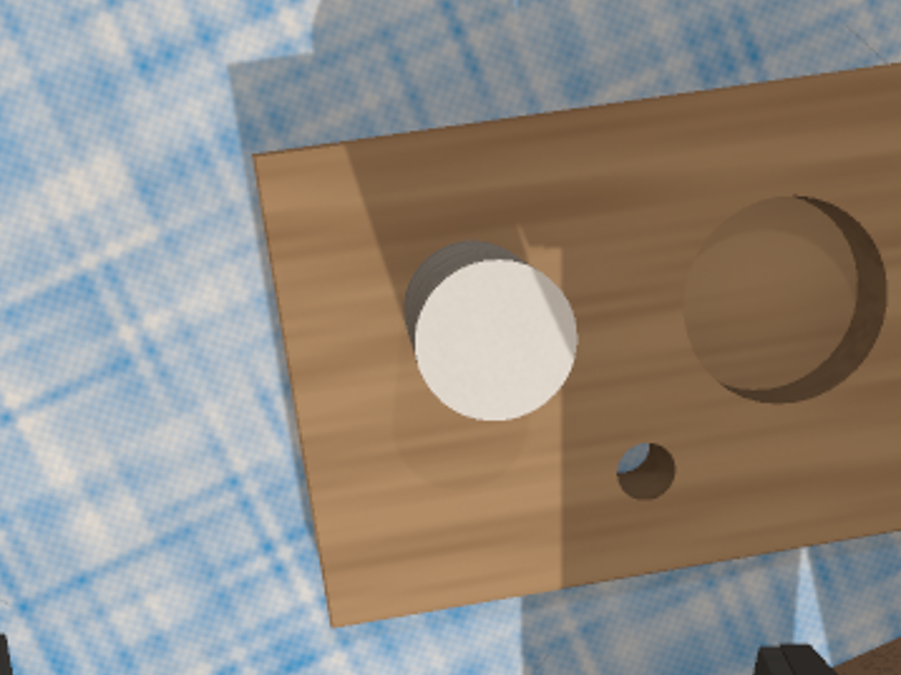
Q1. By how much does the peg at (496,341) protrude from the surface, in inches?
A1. 0.9 inches

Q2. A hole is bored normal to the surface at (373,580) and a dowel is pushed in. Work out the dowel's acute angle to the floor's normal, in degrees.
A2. 0°

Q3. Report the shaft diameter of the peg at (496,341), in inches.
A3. 0.8 inches

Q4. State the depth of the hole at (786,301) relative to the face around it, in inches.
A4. 0.3 inches

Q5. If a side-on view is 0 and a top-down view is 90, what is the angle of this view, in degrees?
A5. 77°

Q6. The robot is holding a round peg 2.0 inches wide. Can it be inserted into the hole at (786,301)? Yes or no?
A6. No

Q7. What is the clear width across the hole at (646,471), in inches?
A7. 0.4 inches

